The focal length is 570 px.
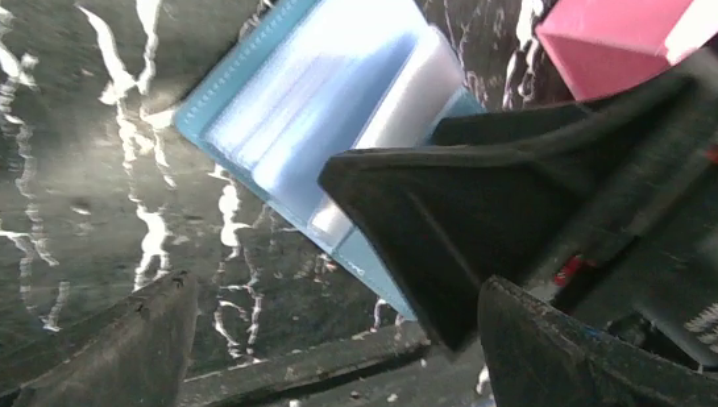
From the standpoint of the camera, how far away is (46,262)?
209 mm

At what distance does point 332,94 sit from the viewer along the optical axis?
22.5cm

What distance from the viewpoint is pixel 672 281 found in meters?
0.16

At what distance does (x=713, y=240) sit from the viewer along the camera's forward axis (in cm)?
15.4

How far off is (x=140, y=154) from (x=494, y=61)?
0.613 feet

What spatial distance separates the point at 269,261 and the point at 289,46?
0.10m

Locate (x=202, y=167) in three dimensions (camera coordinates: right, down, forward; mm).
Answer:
(-64, -14, 231)

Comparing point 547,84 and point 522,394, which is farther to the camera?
point 547,84

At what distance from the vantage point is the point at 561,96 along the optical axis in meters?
0.35

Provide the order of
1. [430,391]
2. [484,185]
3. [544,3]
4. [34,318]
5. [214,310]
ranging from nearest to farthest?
[484,185] < [34,318] < [214,310] < [544,3] < [430,391]

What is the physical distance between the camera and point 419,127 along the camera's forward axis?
0.25m

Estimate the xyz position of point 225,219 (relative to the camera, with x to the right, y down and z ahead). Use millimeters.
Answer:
(-58, 7, 246)

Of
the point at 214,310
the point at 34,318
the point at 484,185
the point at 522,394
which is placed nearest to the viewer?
the point at 522,394

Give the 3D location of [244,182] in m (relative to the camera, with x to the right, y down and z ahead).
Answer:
(-0.048, -0.009, 0.237)

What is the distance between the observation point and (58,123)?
19.4 cm

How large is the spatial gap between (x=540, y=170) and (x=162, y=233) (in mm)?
154

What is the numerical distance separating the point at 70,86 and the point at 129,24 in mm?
29

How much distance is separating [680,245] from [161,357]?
13.3 cm

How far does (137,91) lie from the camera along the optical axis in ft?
0.67

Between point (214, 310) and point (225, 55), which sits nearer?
point (225, 55)

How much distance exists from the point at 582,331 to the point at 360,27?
159 millimetres

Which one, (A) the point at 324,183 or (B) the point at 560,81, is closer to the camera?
(A) the point at 324,183

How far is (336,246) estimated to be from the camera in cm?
27.0
